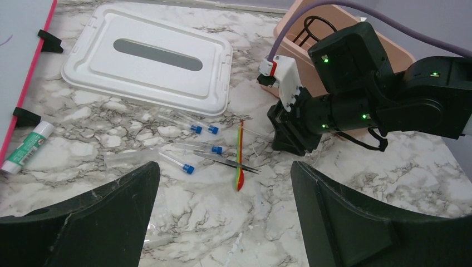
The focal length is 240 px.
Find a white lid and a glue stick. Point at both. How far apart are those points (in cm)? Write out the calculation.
White lid: pixel (141, 58), depth ≈ 45.8 cm
Glue stick: pixel (28, 147), depth ≈ 33.0 cm
Gap in the image plane ≈ 19.5 cm
Depth gap = 45.8 − 33.0 = 12.8 cm
Straight-line distance = √(gap in the image plane² + depth gap²) = √(19.5² + 12.8²) = 23.3 cm
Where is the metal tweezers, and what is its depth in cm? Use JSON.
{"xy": [212, 157], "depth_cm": 42.6}
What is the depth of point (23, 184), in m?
0.323
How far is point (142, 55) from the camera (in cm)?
46.2
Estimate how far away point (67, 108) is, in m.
0.387
